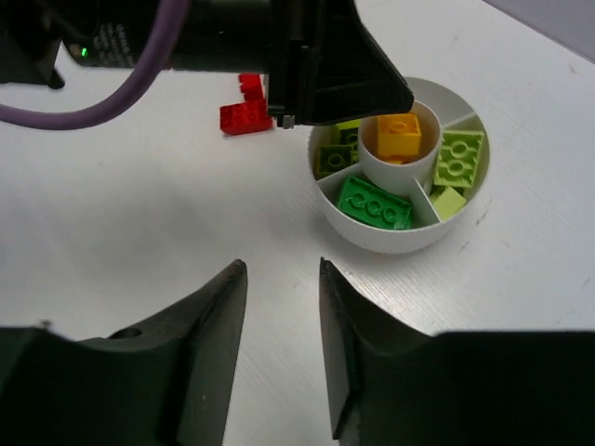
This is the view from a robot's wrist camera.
### For someone facing the lens head-on, which arm, right or left, would have to reach across their body to touch the dish at pixel 390,243?
right

### In top-left-origin pixel coordinates, would checking whether the y of the orange lego at pixel 400,130 exceeds the y of the dark green lego at pixel 375,204 return true?
no

